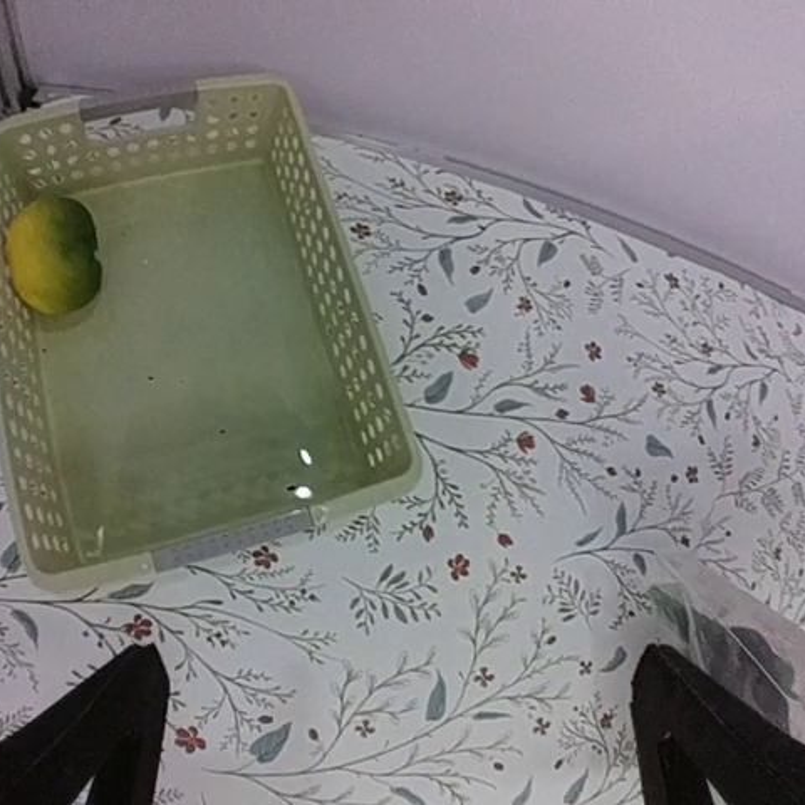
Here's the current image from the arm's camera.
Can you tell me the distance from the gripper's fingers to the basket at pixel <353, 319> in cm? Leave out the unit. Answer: 25.6
